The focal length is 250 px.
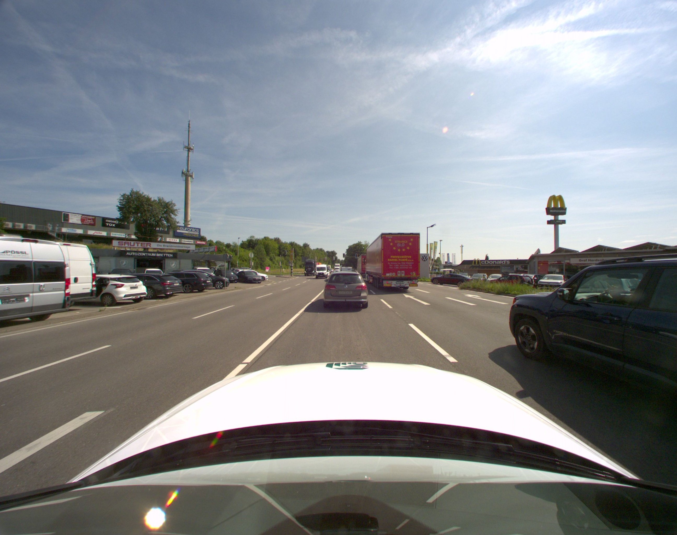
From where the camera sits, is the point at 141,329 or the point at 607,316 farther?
the point at 141,329

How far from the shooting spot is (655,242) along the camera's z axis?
21548 millimetres

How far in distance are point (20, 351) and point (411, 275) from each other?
52.8 ft

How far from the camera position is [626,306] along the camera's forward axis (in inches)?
110

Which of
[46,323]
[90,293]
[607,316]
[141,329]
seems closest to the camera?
[607,316]

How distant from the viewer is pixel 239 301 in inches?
509

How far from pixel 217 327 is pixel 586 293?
7.66 metres

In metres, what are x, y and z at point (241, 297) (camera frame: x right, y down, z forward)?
(-6.04, 1.84, 14.98)

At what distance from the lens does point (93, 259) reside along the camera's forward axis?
36.8ft

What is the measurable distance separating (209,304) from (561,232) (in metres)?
49.2

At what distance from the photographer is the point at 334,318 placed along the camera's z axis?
778 cm

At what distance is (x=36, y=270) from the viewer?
7.86m

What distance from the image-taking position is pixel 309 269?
60292 millimetres

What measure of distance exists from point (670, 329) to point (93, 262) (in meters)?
16.7

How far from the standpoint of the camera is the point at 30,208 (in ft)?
167

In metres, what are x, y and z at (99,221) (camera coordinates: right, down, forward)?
(-56.75, -10.15, 58.96)

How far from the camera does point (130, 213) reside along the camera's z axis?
46.5m

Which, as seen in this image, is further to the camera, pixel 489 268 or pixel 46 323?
pixel 489 268

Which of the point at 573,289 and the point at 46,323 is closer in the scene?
the point at 573,289

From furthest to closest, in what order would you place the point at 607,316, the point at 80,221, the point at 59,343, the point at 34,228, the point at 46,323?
the point at 80,221
the point at 34,228
the point at 46,323
the point at 59,343
the point at 607,316

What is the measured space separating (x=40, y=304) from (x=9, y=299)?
746mm

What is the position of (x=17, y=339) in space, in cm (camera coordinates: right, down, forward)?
(-789, 176, 615)

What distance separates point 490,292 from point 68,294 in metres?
20.0
